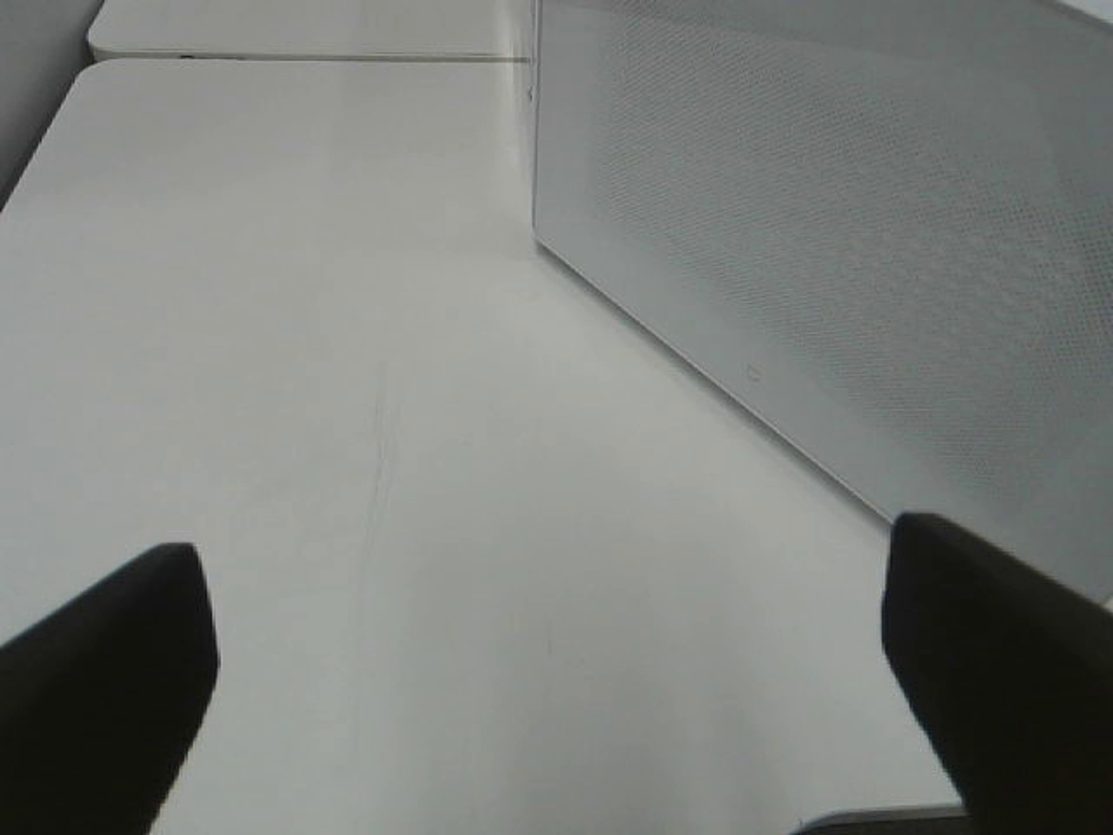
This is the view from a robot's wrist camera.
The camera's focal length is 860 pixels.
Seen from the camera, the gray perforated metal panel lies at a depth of 34.0 cm.
